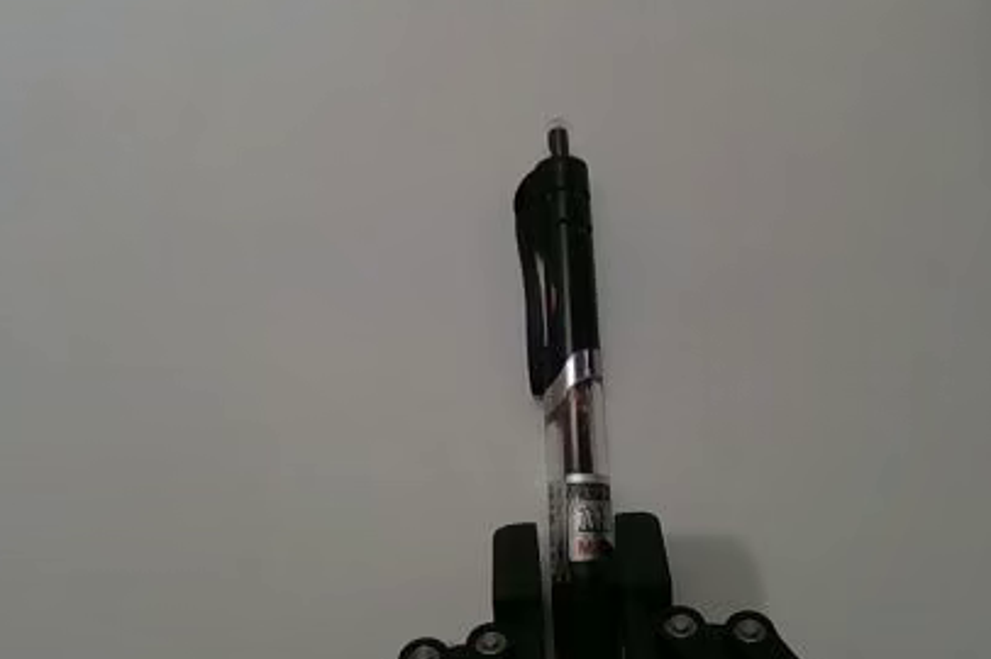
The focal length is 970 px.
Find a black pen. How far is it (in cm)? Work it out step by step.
Pixel: (552, 194)
Endpoints: (529, 354), (599, 349)
Span in the image = √((599 - 529)² + (354 - 349)²) = 70 px
True span ≈ 1.4 cm
Depth = focal length · true span / span in the image = 970 · 1.4 / 70 = 19.4 cm
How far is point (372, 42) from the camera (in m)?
0.223
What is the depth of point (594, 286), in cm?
19.6
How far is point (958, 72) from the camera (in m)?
0.216
